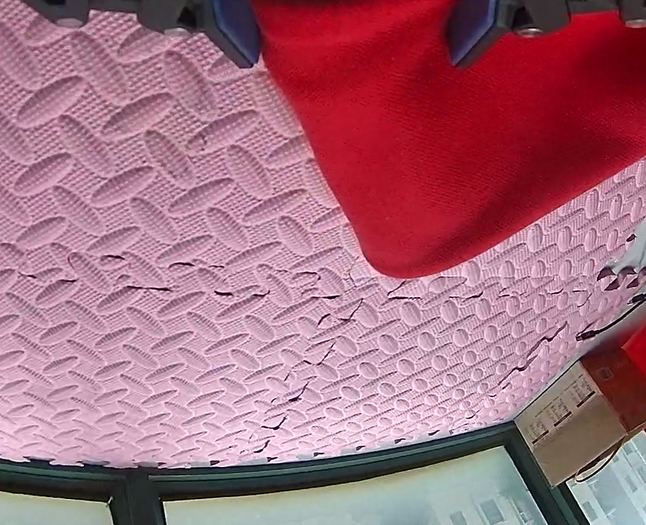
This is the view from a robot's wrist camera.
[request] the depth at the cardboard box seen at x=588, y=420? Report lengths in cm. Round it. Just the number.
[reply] 63
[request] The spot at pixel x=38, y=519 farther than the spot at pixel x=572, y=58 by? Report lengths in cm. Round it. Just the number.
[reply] 25
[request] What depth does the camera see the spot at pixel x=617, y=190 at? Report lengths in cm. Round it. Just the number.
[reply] 34
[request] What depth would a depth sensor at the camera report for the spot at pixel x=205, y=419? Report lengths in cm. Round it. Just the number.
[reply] 40
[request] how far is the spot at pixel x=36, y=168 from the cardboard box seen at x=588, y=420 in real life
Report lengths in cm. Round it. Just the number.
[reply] 73
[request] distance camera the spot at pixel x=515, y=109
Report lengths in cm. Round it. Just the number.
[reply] 17
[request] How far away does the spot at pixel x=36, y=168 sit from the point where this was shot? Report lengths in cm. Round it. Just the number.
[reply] 19
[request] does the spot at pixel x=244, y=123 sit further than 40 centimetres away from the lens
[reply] No
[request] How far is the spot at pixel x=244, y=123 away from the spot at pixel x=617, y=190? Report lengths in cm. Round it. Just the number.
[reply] 30
